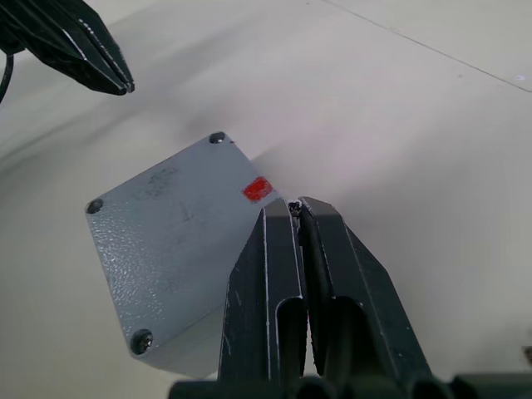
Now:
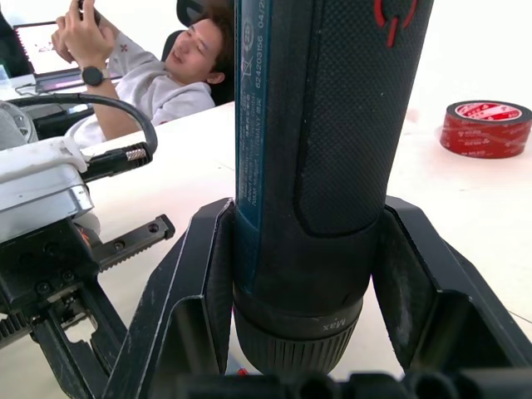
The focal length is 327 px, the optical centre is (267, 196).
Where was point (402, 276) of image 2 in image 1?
on the gripper
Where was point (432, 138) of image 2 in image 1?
out of view
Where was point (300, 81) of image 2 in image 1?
moved
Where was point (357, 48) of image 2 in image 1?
out of view
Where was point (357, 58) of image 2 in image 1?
out of view
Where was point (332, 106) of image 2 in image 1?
out of view
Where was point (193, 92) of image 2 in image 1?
out of view
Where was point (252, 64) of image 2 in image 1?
out of view
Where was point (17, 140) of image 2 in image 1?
out of view
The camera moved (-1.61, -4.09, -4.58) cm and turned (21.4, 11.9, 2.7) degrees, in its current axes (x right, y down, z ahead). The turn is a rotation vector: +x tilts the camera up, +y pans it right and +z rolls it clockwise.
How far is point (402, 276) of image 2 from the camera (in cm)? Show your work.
Match in image 1: it moves with the camera, so can't triangulate
Depth: about 6.9 cm
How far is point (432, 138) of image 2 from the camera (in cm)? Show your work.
Match in image 1: out of view, so can't triangulate
Depth: about 44.8 cm
